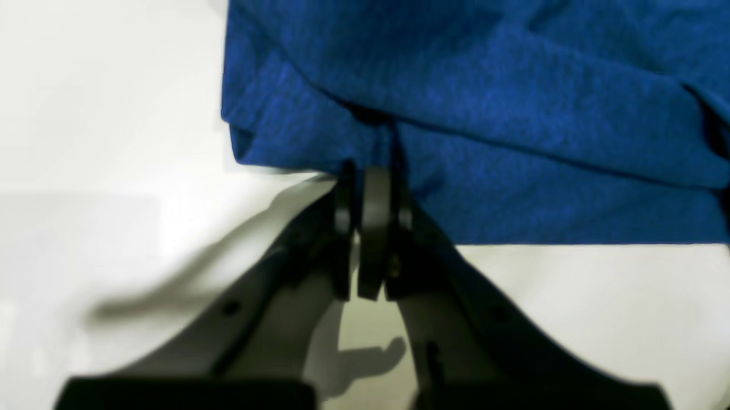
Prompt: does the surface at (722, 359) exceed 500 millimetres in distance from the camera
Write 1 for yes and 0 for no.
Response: 0

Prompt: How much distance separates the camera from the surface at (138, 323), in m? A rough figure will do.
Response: 0.11

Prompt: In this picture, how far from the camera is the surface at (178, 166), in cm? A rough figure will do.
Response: 11

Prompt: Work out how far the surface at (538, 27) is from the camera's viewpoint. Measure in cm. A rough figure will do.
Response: 15

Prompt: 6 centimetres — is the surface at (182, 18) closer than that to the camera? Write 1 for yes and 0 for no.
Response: 0

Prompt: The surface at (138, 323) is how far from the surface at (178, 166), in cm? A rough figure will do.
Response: 6

